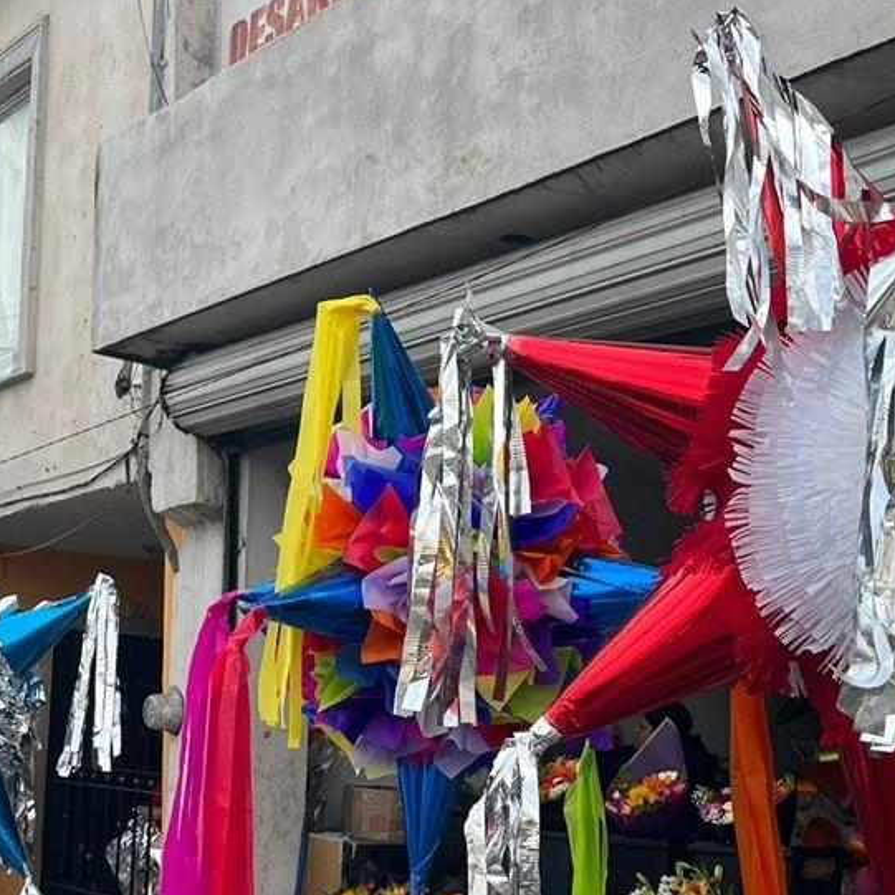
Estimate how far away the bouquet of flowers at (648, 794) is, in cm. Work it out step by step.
Edges: (606, 806), (689, 786)
Real size ≈ 26.4 cm
Apparent size = √((689 − 606)² + (806 − 786)²) = 85 px
Focal length ≈ 1560 px
Distance = focal length × real size ÷ apparent size = 1560 × 26.4 ÷ 85 = 484.5 cm
